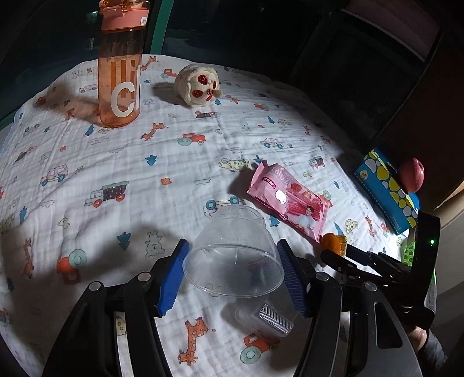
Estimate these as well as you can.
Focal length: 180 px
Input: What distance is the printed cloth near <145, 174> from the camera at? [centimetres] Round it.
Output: 20 centimetres, roughly.
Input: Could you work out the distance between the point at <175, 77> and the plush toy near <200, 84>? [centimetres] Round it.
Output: I get 18 centimetres.
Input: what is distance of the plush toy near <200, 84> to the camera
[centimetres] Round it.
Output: Roughly 27 centimetres.
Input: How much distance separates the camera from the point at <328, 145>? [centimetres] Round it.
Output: Estimated at 42 centimetres.
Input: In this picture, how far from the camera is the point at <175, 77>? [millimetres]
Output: Its depth is about 373 millimetres.
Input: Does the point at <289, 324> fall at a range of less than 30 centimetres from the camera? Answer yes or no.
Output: Yes.
